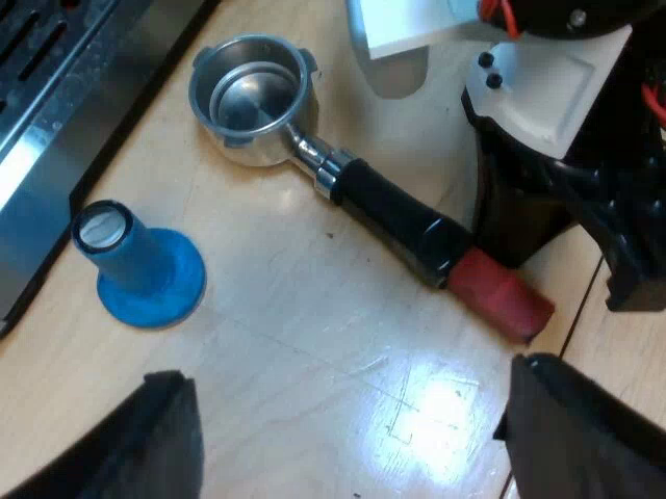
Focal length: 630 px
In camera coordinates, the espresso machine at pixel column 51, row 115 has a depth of 29 centimeters.
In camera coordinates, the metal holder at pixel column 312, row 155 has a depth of 32 centimeters.
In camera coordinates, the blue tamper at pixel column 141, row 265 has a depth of 27 centimeters.
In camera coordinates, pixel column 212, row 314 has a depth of 31 centimeters.
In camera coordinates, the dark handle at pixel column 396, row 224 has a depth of 29 centimeters.
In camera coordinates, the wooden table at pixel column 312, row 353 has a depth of 30 centimeters.
